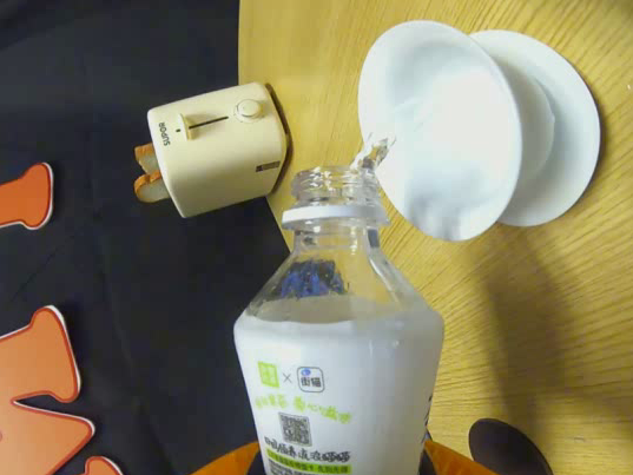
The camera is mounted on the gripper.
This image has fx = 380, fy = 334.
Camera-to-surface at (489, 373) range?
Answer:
Roughly 21 centimetres.
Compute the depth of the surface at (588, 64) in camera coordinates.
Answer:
Roughly 10 centimetres.
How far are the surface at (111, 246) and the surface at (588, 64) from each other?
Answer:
Roughly 60 centimetres.
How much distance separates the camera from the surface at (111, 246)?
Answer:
Roughly 53 centimetres.
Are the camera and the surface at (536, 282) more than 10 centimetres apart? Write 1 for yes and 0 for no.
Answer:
1
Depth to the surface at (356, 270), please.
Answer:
Roughly 10 centimetres.
